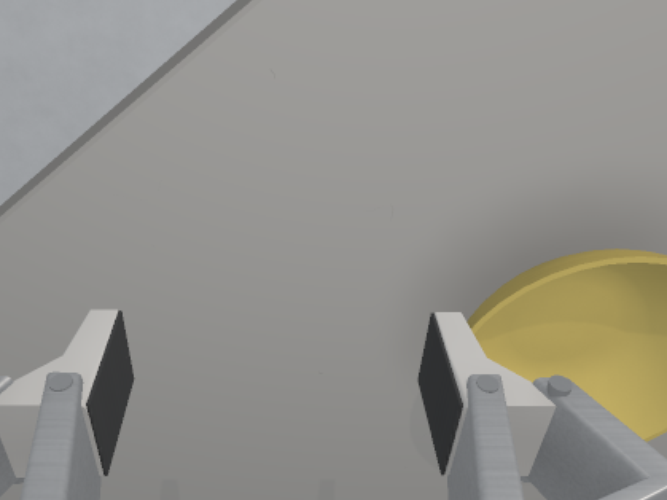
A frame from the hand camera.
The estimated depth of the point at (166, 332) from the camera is 31cm.
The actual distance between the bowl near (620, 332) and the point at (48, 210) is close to 29cm.
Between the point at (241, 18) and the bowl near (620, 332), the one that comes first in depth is the point at (241, 18).
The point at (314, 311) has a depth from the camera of 31cm.
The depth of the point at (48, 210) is 26cm.
